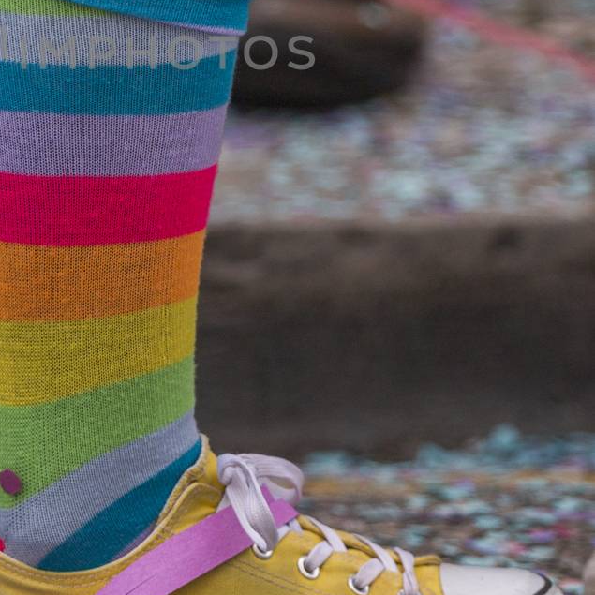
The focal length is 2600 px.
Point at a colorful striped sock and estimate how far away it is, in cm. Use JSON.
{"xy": [95, 87], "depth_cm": 102.7}
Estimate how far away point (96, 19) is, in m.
1.024
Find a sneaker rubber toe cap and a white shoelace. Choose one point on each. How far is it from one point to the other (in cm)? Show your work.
Sneaker rubber toe cap: at (487, 592), depth ~ 109.7 cm
White shoelace: at (270, 534), depth ~ 108.5 cm
Difference in the image plane ~ 9.6 cm
Depth difference = 109.7 - 108.5 = 1.2 cm
Distance = sqrt(difference in the image plane**2 + depth difference**2) = sqrt(9.6**2 + 1.2**2) = 9.7 cm
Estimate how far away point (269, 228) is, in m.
1.579
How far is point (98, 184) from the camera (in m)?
1.032
